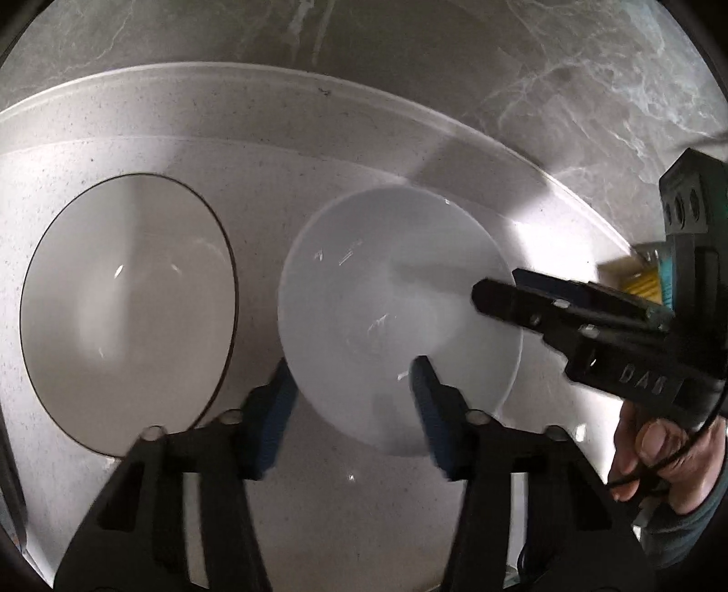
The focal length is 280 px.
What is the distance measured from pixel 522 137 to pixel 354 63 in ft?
0.354

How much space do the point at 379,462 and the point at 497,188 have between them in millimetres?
195

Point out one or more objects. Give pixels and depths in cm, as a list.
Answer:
- speckled counter (272, 164): 16.1 cm
- white bowl (396, 313): 15.0 cm

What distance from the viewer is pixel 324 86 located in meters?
0.113

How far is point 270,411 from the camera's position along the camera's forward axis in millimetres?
78

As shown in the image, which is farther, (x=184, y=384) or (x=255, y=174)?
(x=255, y=174)

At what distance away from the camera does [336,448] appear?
0.437 feet

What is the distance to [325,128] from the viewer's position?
0.451ft

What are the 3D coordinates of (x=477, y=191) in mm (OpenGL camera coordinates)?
(88, 73, -181)

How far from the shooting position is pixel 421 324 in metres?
0.153

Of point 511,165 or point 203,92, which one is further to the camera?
point 511,165

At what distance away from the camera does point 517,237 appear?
0.212 meters

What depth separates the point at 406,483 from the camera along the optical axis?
13.8cm

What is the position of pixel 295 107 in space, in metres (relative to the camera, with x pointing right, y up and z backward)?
(-0.031, 0.097, -0.122)

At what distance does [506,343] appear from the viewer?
14.5 centimetres

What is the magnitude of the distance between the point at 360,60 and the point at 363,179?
0.083 meters

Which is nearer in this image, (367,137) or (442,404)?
(442,404)

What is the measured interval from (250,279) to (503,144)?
17.1cm
